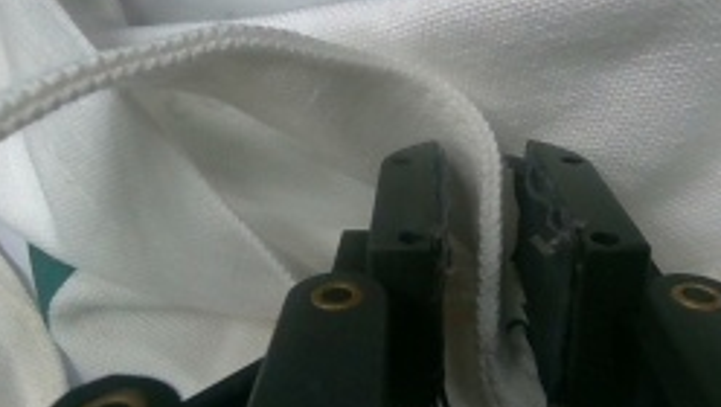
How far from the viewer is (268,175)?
0.376 ft

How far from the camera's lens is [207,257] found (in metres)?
0.107

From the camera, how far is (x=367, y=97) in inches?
3.63

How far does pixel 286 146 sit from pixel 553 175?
0.048m

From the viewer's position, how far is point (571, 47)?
100mm

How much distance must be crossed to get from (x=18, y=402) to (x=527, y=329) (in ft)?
0.296

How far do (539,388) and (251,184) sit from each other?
6.0 cm

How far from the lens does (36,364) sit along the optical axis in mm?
125

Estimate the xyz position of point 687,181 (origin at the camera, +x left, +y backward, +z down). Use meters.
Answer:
(-0.052, -0.097, -0.003)

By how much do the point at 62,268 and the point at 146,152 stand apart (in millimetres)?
38

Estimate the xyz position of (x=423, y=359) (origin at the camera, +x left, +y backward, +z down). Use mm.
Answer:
(-8, -77, 19)

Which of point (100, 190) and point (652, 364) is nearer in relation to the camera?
point (652, 364)

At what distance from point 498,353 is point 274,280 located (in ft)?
0.122

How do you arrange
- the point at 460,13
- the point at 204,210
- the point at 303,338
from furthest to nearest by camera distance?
the point at 204,210, the point at 460,13, the point at 303,338

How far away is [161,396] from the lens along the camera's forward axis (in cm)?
6.2

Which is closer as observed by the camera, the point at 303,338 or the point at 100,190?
the point at 303,338

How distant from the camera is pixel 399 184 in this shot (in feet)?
0.281

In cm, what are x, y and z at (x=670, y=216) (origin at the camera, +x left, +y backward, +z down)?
(-5.0, -9.8, 0.2)

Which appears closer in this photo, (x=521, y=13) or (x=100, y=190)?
(x=521, y=13)

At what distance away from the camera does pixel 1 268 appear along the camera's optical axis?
0.151m

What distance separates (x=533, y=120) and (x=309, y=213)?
0.144 ft

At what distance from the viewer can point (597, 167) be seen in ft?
0.315

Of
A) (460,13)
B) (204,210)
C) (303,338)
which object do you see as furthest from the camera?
(204,210)
